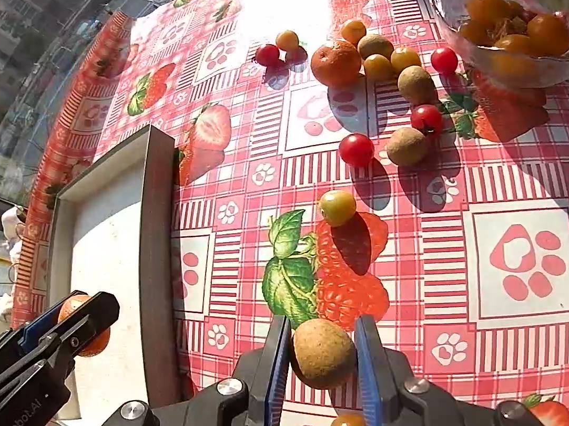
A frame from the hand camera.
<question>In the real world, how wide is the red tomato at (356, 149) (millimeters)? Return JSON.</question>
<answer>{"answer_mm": 23}</answer>
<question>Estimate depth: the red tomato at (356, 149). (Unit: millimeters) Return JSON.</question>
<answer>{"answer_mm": 196}</answer>
